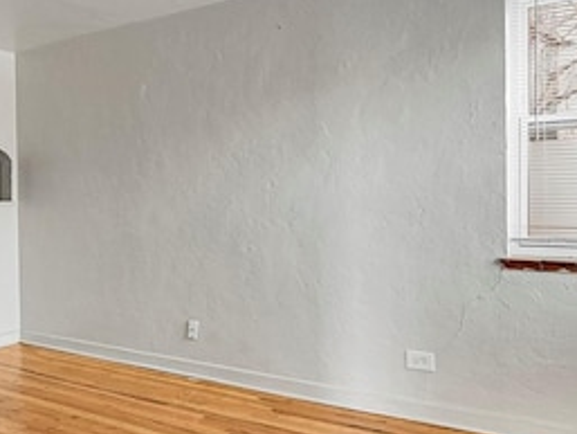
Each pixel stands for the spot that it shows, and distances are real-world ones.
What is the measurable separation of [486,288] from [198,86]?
7.17 feet

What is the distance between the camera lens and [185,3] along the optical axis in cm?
380

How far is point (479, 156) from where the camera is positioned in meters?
3.09

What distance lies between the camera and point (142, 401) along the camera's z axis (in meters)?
3.49

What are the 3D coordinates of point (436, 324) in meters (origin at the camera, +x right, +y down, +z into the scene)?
(0.76, 0.57, 3.22)

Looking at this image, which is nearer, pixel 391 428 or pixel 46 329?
pixel 391 428

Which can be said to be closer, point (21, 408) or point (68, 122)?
point (21, 408)

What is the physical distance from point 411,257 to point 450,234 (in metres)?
0.24

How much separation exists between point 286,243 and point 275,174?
0.44 meters

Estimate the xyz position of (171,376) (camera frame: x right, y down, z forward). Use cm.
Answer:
(-83, 109, 399)

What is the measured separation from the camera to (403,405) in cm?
331

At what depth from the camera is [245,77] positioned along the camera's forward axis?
3.74 metres

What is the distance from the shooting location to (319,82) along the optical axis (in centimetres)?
349

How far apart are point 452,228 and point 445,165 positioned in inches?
13.0

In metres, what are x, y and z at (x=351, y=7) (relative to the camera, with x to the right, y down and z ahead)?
(0.34, -1.20, 3.39)

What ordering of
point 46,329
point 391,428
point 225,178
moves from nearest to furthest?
1. point 391,428
2. point 225,178
3. point 46,329

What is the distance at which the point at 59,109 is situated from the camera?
14.9 ft

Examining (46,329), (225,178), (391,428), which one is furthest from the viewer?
(46,329)

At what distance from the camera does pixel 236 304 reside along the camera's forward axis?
3.82 m

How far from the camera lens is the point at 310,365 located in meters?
3.57

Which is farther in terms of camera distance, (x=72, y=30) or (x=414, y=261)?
(x=72, y=30)

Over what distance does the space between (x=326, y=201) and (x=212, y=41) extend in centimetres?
135

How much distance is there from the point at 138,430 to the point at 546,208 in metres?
2.37
